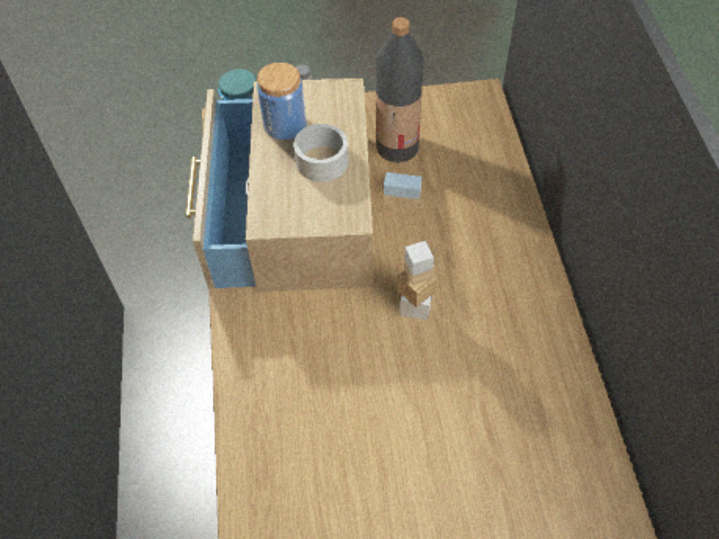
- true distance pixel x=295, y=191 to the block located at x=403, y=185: 0.26m
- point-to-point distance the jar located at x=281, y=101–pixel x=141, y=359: 1.11m
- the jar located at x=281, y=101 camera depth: 1.36m
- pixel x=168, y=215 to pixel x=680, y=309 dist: 1.78m
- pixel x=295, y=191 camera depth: 1.37m
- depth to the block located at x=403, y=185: 1.55m
